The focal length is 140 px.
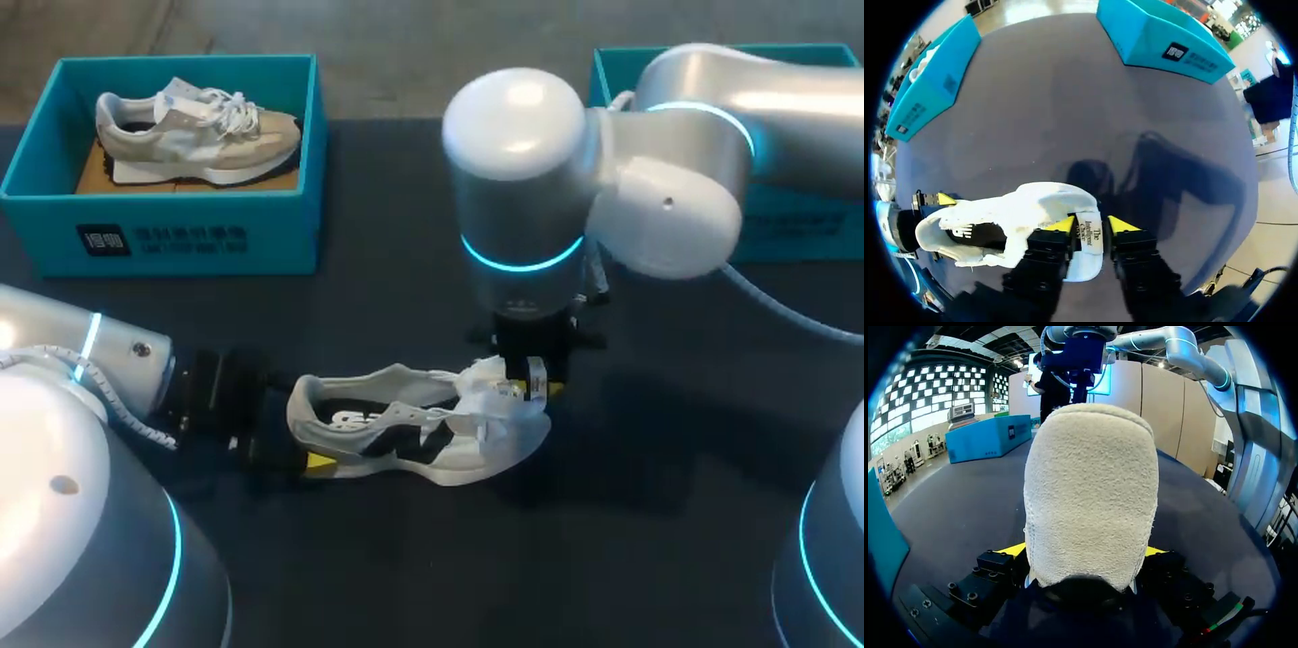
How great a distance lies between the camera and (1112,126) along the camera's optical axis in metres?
0.224

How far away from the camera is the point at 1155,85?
0.251 metres

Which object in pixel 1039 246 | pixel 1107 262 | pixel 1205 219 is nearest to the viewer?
pixel 1039 246

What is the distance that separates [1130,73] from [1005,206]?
0.331m

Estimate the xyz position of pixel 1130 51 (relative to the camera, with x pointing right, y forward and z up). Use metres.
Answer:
(0.077, 0.208, 0.226)

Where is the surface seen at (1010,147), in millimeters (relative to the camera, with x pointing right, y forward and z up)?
(-131, 199, 27)

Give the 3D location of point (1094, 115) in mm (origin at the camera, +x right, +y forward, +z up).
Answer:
(4, 223, 82)

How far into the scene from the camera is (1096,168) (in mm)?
213

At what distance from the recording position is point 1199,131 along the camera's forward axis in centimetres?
25.4

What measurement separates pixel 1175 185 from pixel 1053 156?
0.220 metres

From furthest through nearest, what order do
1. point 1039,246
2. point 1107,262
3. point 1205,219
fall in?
1. point 1205,219
2. point 1107,262
3. point 1039,246

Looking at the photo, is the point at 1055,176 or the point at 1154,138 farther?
the point at 1154,138

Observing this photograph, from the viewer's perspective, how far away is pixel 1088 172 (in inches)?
8.29

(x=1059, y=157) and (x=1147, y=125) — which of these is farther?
(x=1147, y=125)

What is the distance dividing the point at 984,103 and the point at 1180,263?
535 mm

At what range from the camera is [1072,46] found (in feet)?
0.781

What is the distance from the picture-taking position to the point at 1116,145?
221 millimetres

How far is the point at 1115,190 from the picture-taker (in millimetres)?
213

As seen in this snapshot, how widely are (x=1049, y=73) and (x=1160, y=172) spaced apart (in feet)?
0.902

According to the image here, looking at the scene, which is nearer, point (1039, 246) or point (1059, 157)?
point (1039, 246)

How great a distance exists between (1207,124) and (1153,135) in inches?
7.71

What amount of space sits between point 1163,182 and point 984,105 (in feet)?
1.206

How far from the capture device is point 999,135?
198mm
